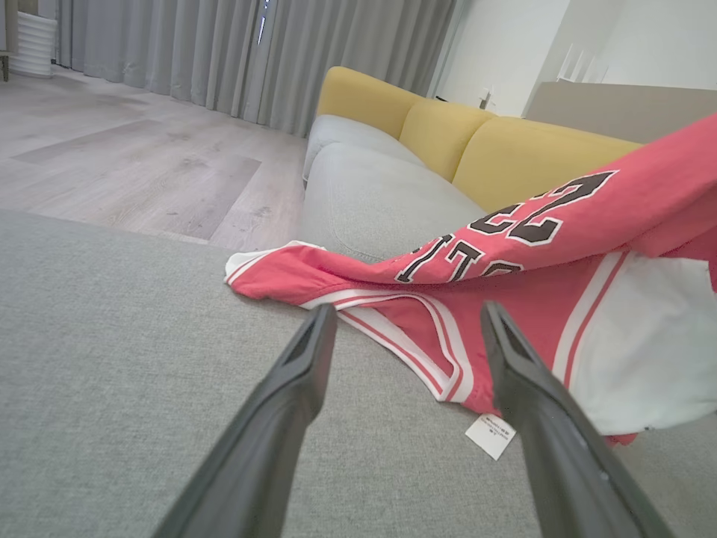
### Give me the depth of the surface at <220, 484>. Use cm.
About 6.3 cm.

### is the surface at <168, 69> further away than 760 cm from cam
No.

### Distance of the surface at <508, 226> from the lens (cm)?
About 25.9 cm.

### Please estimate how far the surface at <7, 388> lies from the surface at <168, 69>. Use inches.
About 145.0 in.

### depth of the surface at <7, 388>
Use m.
About 0.190 m.

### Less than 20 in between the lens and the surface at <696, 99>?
No.

